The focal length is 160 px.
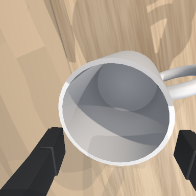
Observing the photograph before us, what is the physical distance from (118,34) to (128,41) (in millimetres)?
14

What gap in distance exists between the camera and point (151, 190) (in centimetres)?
23.0

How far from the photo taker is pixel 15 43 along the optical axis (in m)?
0.22

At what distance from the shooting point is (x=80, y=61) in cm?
19.6

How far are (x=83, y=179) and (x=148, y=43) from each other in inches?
9.11

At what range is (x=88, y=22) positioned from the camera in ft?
0.59

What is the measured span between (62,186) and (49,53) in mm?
229

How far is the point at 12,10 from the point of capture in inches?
7.93

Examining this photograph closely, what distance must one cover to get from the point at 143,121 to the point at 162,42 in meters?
0.09

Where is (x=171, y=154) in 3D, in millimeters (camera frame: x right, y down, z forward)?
(96, 74, 203)

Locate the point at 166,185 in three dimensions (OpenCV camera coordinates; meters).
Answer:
(0.097, 0.124, 0.221)

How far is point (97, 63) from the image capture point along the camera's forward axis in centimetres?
9.3

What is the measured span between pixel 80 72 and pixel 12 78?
0.593 feet

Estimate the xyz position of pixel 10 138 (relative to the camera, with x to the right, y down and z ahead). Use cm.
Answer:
(-15.3, 7.1, 27.9)

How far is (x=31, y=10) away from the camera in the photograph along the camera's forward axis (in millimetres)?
195

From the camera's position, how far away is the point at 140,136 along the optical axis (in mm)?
132

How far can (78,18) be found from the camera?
0.591ft

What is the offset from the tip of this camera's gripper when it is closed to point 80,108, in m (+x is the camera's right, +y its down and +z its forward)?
(-0.032, -0.025, 0.021)

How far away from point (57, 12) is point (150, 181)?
0.26m
